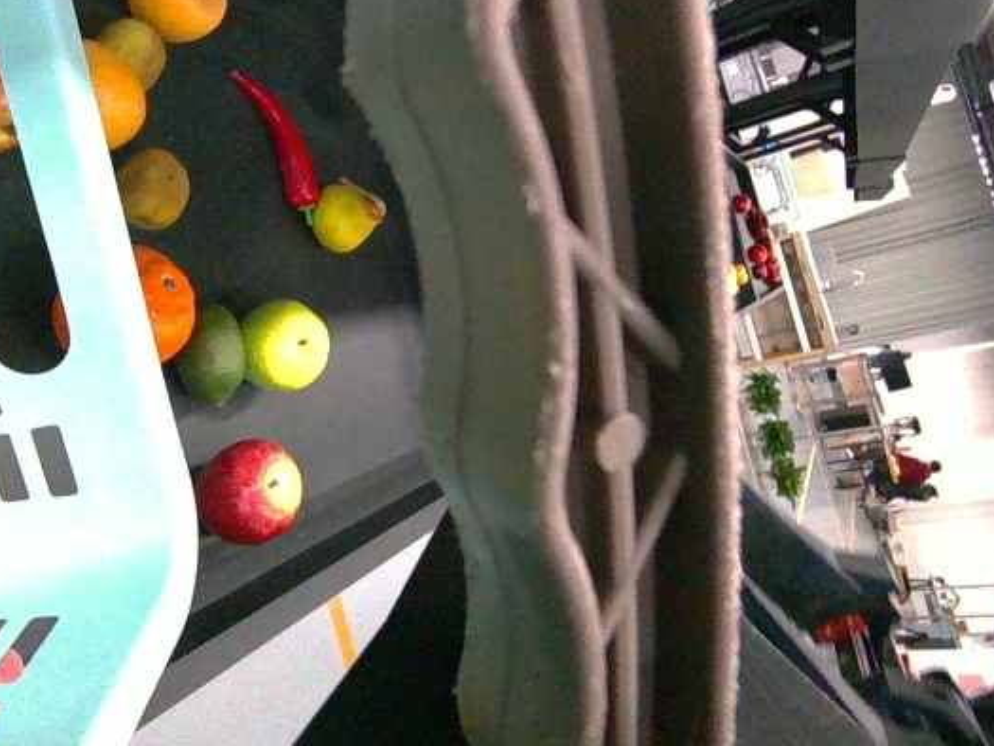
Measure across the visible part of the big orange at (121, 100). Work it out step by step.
Real span ~ 6.4 cm
Endpoints: (108, 48), (131, 138)
Span in the image = sqrt((131 - 108)**2 + (138 - 48)**2) = 93 px
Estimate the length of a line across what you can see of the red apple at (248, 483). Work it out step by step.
Real span ~ 7.5 cm
Endpoints: (248, 440), (248, 544)
Span in the image = 544 - 440 = 104 px
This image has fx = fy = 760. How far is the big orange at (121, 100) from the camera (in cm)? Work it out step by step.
Depth = focal length * real span / span in the image = 760 * 6.4 / 93 = 52.3 cm
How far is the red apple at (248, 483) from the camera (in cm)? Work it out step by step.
Depth = focal length * real span / span in the image = 760 * 7.5 / 104 = 54.8 cm
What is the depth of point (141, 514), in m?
0.228
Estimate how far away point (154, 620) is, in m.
0.211
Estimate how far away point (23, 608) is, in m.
0.219
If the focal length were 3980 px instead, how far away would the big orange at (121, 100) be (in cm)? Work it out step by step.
Depth = focal length * real span / span in the image = 3980 * 6.4 / 93 = 273.9 cm
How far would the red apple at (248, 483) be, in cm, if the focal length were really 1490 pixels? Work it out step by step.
Depth = focal length * real span / span in the image = 1490 * 7.5 / 104 = 107.5 cm
